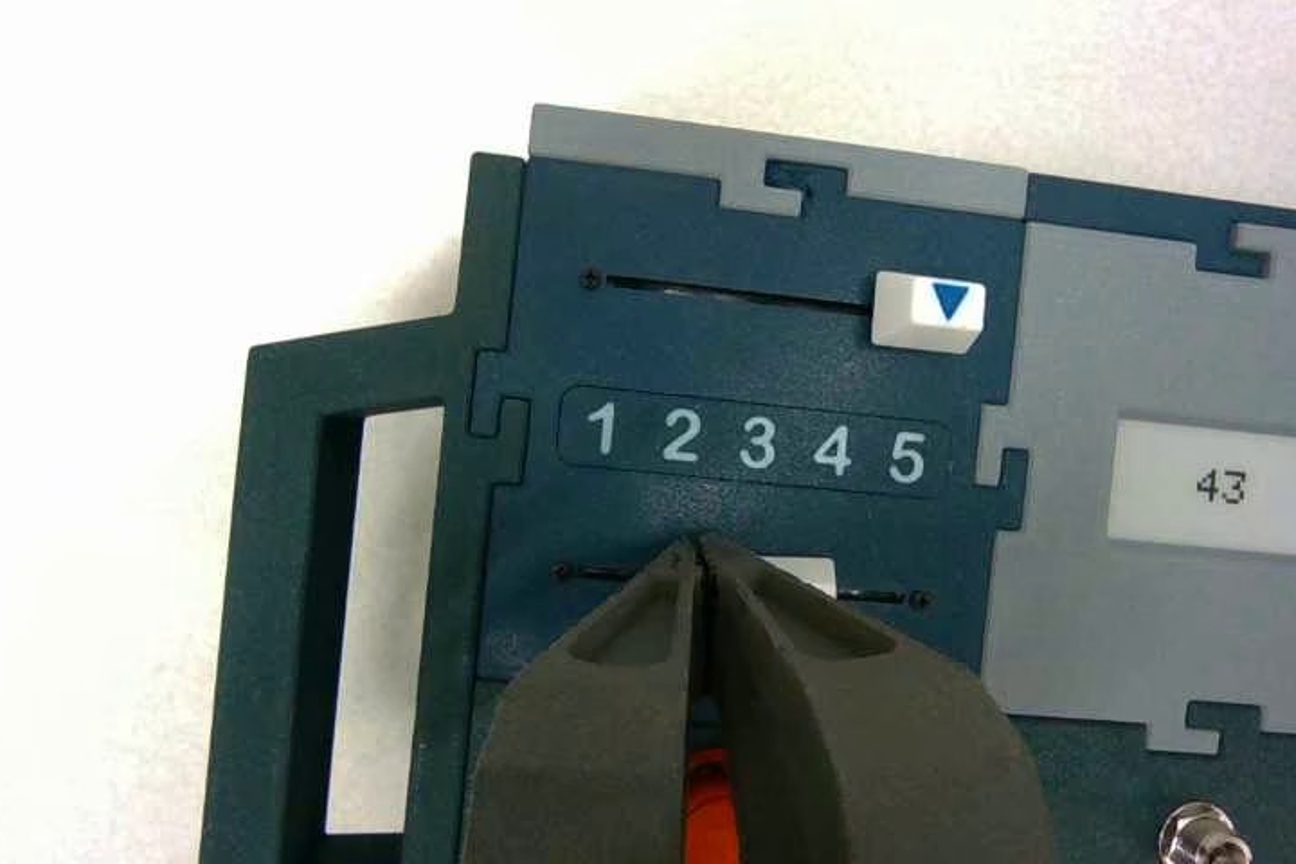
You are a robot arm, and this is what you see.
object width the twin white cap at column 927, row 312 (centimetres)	2
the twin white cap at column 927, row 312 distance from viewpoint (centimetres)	14
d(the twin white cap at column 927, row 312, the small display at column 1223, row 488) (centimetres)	8
